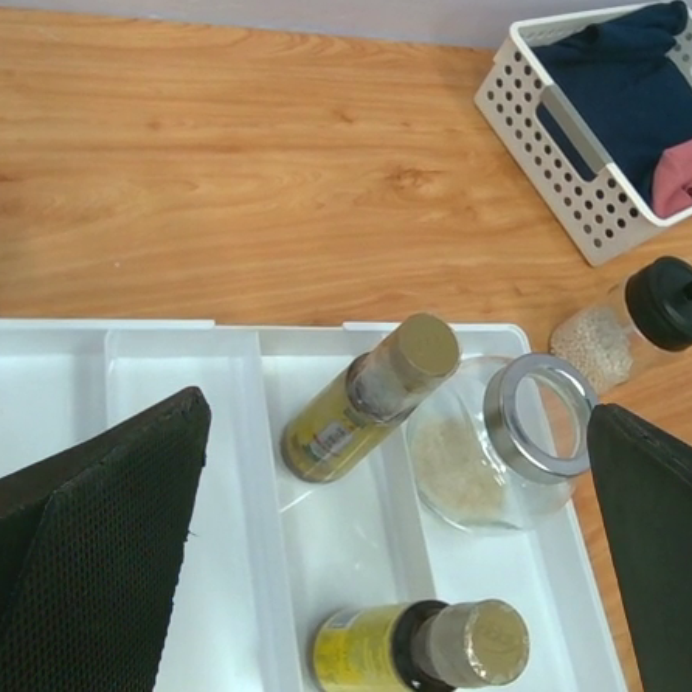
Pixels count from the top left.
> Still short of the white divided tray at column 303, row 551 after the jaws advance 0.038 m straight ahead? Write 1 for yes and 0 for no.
1
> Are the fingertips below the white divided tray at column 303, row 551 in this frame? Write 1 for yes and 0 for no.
0
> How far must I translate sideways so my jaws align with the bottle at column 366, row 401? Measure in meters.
left by 0.02 m
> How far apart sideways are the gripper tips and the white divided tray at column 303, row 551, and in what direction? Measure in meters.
left by 0.06 m
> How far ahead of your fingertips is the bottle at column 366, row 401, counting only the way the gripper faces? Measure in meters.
0.09 m
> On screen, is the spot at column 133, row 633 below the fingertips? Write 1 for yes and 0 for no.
1
